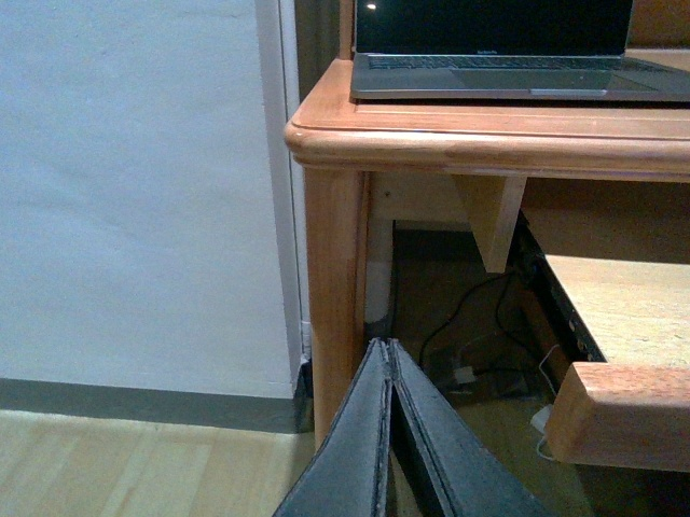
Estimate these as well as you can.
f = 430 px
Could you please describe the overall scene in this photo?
The photo shows a wooden desk with an open laptop on top and an open drawer or pull-out section on the right, beside a pale wall with a grey baseboard. Some cables lie in the shadowy space under the desk, and the floor is a light wood colour. A dark, tapered object, probably part of the gripper, reaches up from the bottom edge.
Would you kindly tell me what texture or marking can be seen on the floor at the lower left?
The floor has a pale wood-grain look with faint lengthwise streaks.
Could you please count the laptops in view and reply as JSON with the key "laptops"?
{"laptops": 1}
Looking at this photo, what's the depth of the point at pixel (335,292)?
34.2 centimetres
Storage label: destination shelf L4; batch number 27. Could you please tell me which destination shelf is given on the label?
Shelf L4.
